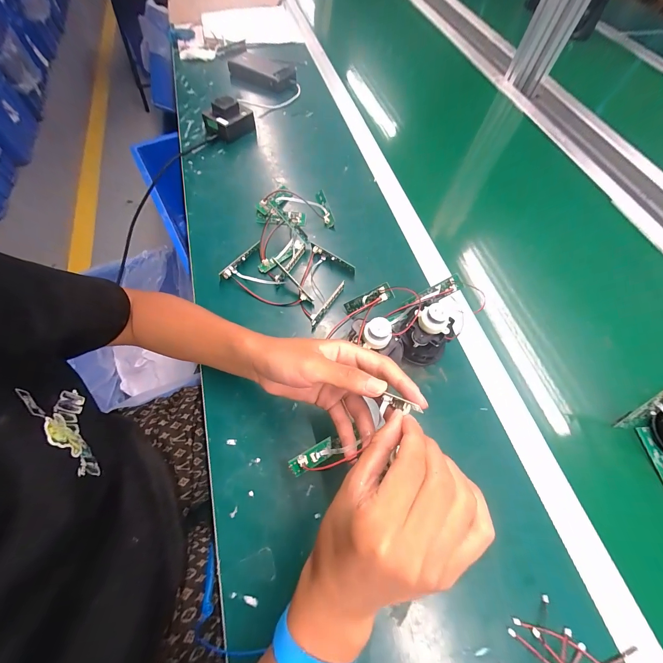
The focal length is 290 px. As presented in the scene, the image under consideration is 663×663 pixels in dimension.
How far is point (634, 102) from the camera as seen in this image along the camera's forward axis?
1182mm

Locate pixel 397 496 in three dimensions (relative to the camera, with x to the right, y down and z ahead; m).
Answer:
(0.038, 0.096, 0.171)

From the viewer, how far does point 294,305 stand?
43.0 cm

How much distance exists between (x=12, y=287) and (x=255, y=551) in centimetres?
32.6

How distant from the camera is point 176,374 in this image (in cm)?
108.7

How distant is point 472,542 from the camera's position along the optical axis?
17.4 centimetres

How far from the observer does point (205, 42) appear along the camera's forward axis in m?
0.74

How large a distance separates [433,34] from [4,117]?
196.5 centimetres

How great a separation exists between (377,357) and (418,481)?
0.10 metres

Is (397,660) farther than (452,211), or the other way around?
(452,211)

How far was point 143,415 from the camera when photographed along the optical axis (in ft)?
1.67

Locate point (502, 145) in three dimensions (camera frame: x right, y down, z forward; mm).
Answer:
(529, -577, 911)

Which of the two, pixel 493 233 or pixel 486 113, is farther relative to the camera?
pixel 493 233

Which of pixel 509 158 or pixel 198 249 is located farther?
pixel 509 158

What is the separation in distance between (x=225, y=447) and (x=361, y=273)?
309 millimetres

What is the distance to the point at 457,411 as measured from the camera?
1.242ft

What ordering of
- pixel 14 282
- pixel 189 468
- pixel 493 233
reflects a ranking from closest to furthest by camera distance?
pixel 14 282 < pixel 189 468 < pixel 493 233

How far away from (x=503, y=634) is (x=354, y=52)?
1.68m

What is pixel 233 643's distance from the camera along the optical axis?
26.0cm

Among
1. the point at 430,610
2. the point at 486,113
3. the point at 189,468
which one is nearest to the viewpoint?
the point at 430,610

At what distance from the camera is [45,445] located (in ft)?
0.74

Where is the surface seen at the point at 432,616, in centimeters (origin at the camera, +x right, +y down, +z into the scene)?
(9.7, 27.2, 28.1)

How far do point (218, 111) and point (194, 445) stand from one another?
60.7 cm
